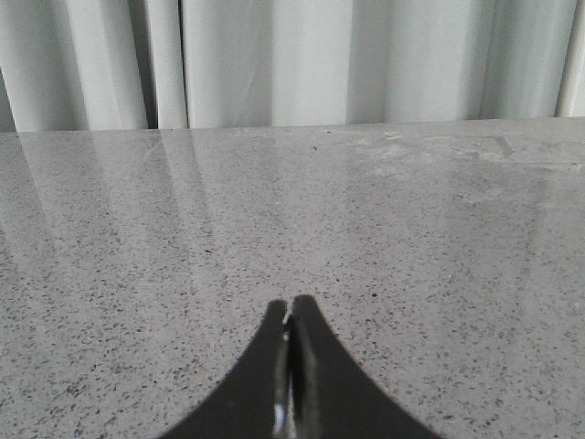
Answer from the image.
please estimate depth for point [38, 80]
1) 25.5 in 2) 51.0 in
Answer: 1)
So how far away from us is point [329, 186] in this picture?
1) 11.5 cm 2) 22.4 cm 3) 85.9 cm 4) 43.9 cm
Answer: 4)
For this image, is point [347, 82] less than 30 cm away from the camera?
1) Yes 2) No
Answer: 2)
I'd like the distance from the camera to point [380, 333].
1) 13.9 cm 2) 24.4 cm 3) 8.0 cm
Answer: 2)
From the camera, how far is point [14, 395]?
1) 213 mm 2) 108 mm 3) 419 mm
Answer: 1)
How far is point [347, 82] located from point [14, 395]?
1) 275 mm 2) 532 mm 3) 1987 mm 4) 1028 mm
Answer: 2)
